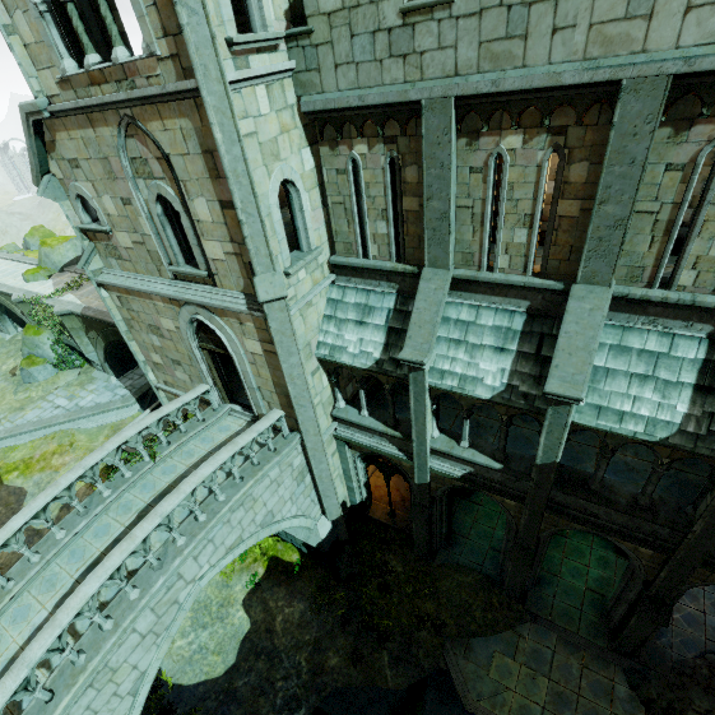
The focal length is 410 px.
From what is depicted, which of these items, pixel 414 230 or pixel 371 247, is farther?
pixel 371 247

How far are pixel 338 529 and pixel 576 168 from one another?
12.8m

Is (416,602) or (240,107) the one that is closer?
(240,107)

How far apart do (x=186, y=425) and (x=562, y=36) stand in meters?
12.9

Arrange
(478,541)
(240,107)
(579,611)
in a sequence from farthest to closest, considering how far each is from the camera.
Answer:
(478,541) > (579,611) > (240,107)

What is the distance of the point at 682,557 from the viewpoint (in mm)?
9304

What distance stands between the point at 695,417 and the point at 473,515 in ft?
33.1

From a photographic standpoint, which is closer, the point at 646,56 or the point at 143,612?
the point at 646,56

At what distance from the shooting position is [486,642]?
12855mm

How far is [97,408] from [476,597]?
2167 centimetres

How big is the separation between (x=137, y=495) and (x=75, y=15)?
35.5 ft

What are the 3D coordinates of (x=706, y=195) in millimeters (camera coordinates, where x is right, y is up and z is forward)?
(5600, 2583, 6884)

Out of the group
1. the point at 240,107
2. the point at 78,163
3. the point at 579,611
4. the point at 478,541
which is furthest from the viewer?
the point at 478,541

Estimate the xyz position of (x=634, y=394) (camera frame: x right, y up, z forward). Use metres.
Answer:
(5.49, -0.76, 8.29)

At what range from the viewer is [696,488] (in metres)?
10.6

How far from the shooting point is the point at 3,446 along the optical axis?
878 inches

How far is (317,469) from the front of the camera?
1302 centimetres

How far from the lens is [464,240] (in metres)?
9.29

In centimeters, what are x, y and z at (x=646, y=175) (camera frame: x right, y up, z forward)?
(481, 302, 713)

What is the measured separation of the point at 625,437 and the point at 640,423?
0.64m

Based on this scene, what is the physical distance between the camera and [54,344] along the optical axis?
25.1 m

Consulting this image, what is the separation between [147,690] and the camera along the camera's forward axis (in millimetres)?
8996

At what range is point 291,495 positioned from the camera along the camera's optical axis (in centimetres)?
1275
